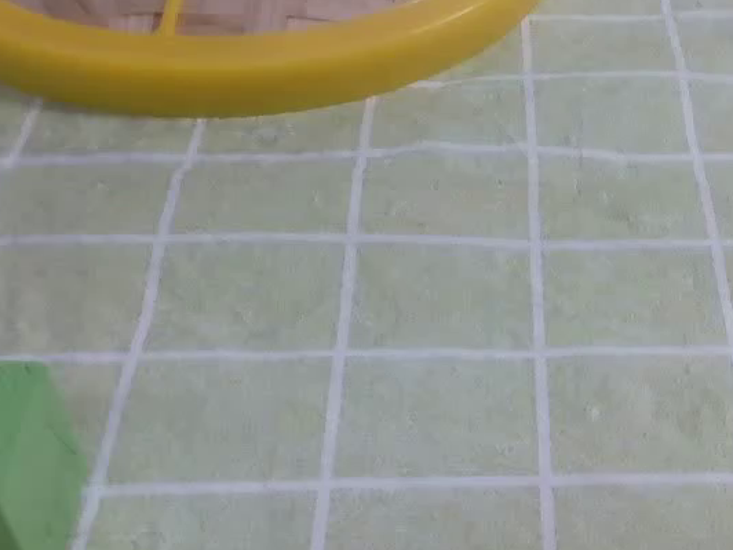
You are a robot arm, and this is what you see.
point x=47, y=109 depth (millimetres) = 388
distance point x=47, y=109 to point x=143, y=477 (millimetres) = 150
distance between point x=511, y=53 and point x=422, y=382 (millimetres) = 142
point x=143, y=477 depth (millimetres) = 278
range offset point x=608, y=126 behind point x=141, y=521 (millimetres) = 90
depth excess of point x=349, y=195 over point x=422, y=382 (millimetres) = 54
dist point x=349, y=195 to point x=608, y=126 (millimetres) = 79
